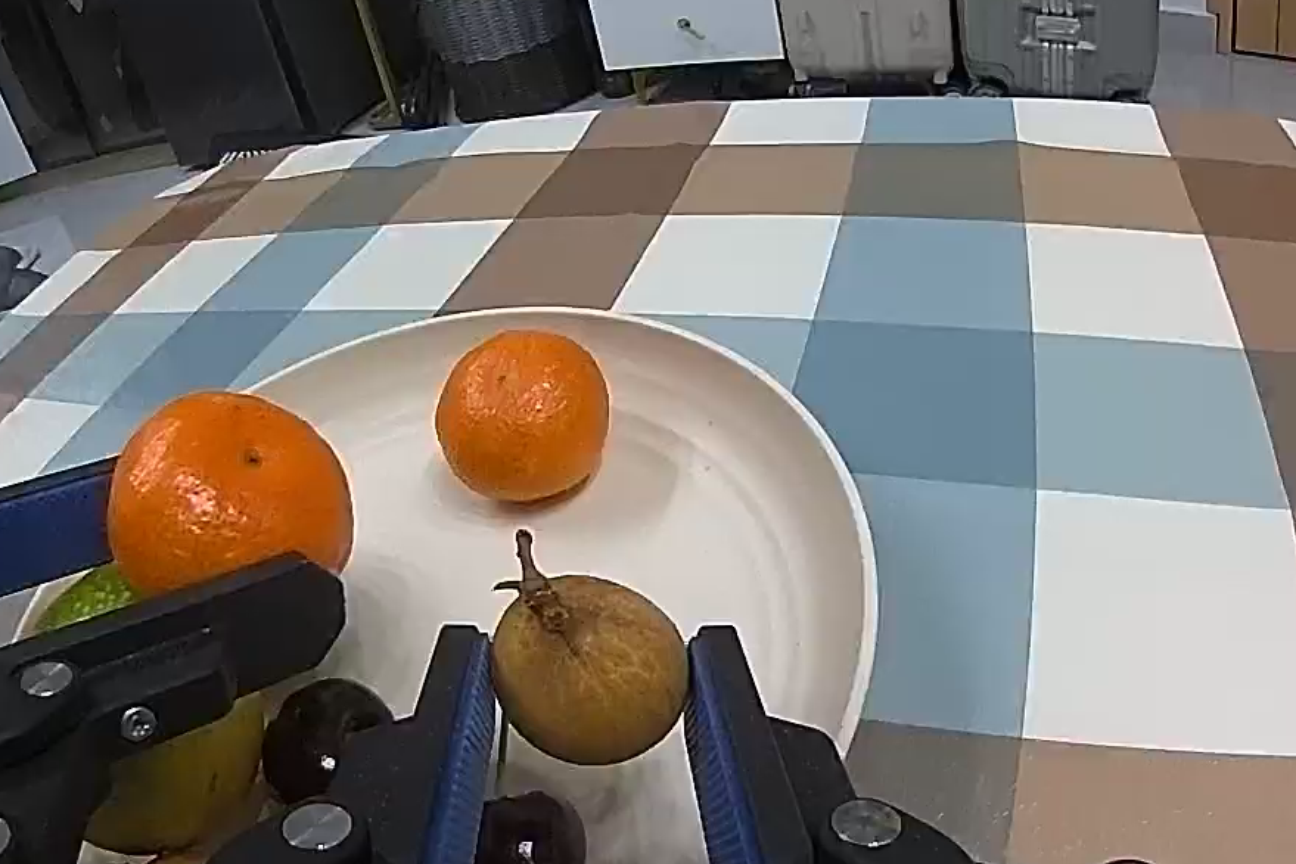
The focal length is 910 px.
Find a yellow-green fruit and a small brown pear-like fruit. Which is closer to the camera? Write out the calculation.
Yellow-green fruit: pixel (186, 789), depth ≈ 13.3 cm
Small brown pear-like fruit: pixel (587, 662), depth ≈ 10.8 cm
Compare the depths: 10.8 < 13.3
Answer: small brown pear-like fruit
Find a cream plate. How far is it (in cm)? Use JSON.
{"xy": [727, 509], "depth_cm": 19.9}
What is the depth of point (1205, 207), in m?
0.26
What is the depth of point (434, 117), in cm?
186.2
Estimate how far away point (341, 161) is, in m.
0.47
